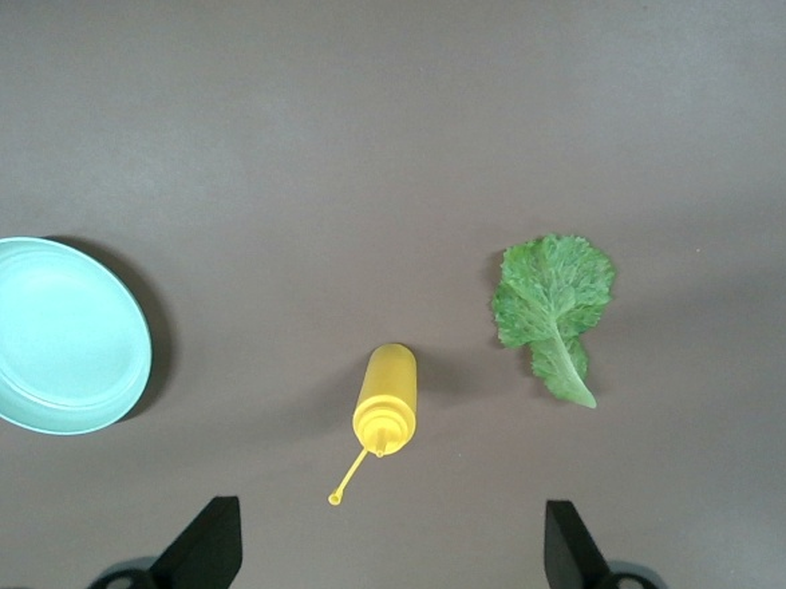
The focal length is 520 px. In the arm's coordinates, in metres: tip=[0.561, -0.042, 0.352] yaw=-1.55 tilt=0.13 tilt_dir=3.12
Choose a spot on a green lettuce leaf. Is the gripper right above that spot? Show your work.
Green lettuce leaf: at (552, 295)
Going straight down, the gripper lands at: (418, 295)
Offset right in the picture ≈ 0.126 m
Offset up in the picture ≈ 0.003 m
Picture right, in the arm's axes = (cos(yaw), sin(yaw)) = (cos(-1.55), sin(-1.55)) = (0.021, -1.000)
Picture up, in the arm's axes = (-sin(yaw), cos(yaw)) = (1.000, 0.021)
Move = offset right × picture right + offset up × picture up = 0.126 × (0.021, -1.000) + 0.003 × (1.000, 0.021) = (0.006, -0.126) m
Target = tip + move = (0.561, -0.042) + (0.006, -0.126) = (0.567, -0.168) m
Distance to move = √(0.006² + (-0.126)²) = 0.126 m
Lined up (within 0.02 m)? 0.126 ≥ 0.02, so no
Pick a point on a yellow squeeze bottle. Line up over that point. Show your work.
Yellow squeeze bottle: at (384, 414)
Going straight down, the gripper lands at: (418, 295)
Offset right in the picture ≈ -0.023 m
Offset up in the picture ≈ -0.061 m
Picture right, in the arm's axes = (cos(yaw), sin(yaw)) = (cos(-1.55), sin(-1.55)) = (0.021, -1.000)
Picture up, in the arm's axes = (-sin(yaw), cos(yaw)) = (1.000, 0.021)
Move = offset right × picture right + offset up × picture up = -0.023 × (0.021, -1.000) + (-0.061) × (1.000, 0.021) = (-0.061, 0.022) m
Target = tip + move = (0.561, -0.042) + (-0.061, 0.022) = (0.500, -0.020) m
Distance to move = √((-0.061)² + 0.022²) = 0.065 m
Lined up before the move (within 0.02 m)? 0.065 ≥ 0.02, so no
